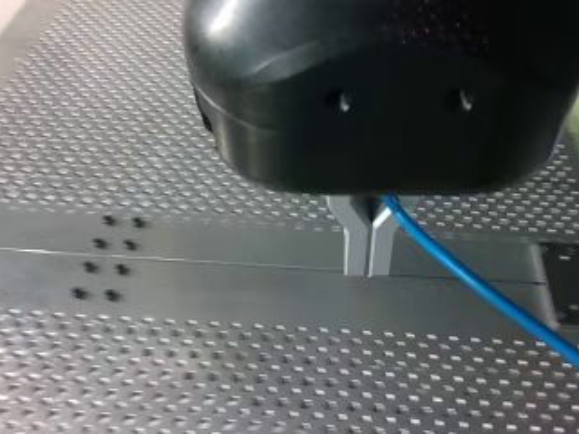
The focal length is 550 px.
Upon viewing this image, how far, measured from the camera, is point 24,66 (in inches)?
30.34

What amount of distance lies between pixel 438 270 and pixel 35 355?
1.240 feet

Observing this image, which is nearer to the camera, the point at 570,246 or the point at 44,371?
the point at 44,371

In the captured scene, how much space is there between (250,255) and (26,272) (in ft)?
0.696

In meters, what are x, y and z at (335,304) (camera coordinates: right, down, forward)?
(0.044, 0.083, 0.518)

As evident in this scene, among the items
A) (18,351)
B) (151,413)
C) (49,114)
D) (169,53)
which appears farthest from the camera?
(169,53)

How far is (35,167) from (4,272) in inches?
5.72

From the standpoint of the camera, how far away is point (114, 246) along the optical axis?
1.852 ft

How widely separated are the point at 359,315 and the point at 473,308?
0.111m

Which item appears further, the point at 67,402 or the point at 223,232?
the point at 223,232

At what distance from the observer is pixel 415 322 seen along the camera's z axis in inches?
19.84

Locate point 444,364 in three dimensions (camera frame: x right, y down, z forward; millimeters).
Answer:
(137, 131, 476)

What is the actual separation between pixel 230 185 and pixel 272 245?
0.099 metres

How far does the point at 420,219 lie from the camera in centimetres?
59.0

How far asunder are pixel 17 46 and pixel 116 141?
264 millimetres

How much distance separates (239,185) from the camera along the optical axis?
625 mm

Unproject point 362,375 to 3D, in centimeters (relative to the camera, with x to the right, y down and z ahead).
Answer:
(6.4, 13.8, 47.3)

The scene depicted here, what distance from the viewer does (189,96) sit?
0.729m

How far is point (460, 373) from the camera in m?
0.470

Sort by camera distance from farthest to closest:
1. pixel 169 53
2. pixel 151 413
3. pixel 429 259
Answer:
1. pixel 169 53
2. pixel 429 259
3. pixel 151 413

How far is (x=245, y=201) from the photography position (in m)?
0.607

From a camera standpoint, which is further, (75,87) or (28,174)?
(75,87)

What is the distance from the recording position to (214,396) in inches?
18.06
